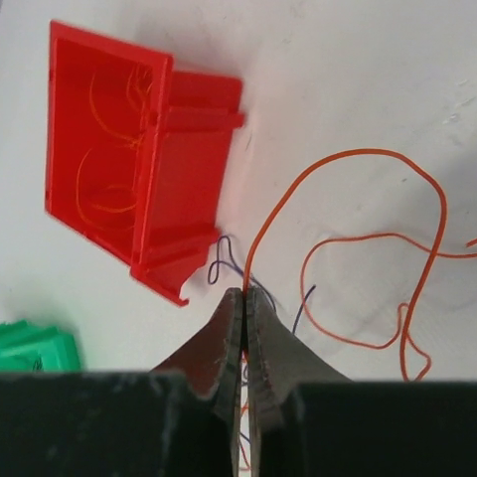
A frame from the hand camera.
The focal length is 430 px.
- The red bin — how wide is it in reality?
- 131mm
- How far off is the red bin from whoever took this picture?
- 260mm
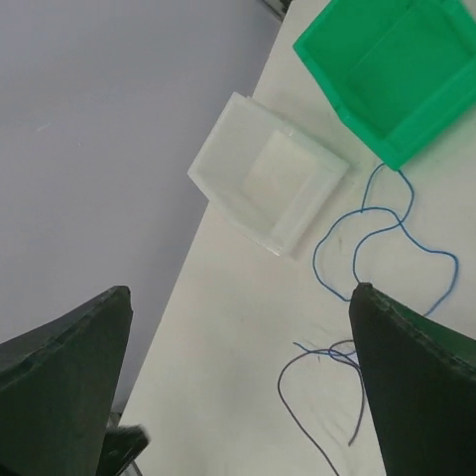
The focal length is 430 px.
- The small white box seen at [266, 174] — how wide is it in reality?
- 124mm
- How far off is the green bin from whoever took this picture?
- 432mm
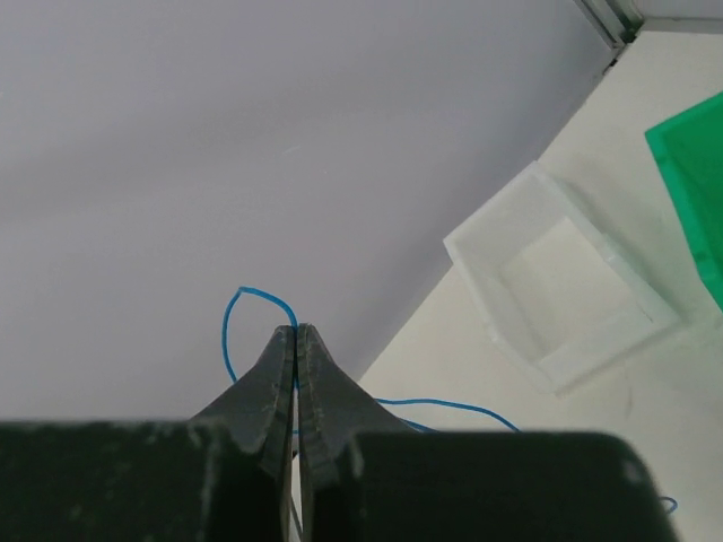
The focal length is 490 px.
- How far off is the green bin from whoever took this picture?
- 364mm
